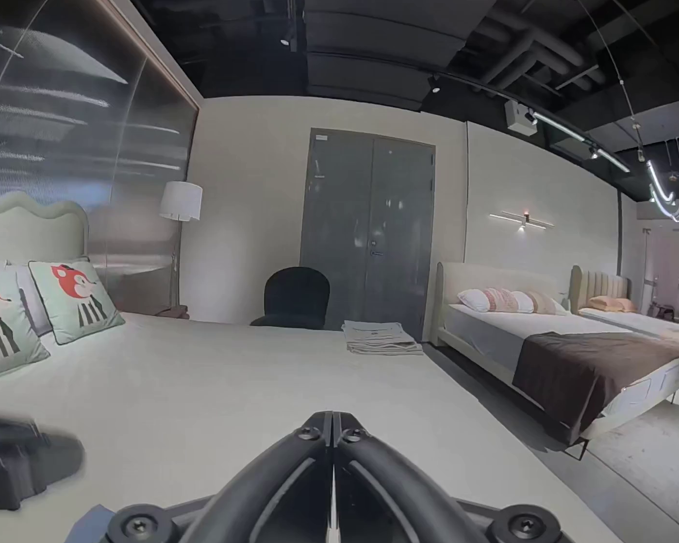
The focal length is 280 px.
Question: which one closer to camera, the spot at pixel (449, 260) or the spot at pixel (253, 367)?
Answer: the spot at pixel (253, 367)

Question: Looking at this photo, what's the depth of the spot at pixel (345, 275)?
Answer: 9.6ft

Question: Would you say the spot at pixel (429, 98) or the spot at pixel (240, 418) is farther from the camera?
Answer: the spot at pixel (429, 98)

